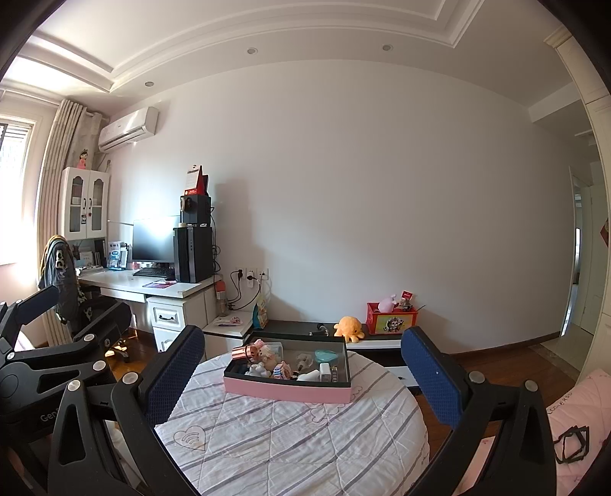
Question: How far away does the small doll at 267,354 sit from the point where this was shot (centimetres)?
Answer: 54 cm

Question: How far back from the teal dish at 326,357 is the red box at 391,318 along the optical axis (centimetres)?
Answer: 86 cm

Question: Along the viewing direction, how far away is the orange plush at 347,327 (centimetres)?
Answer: 139 cm

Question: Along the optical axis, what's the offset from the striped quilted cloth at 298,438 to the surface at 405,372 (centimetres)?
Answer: 94 cm

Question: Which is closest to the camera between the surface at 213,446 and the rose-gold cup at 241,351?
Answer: the surface at 213,446

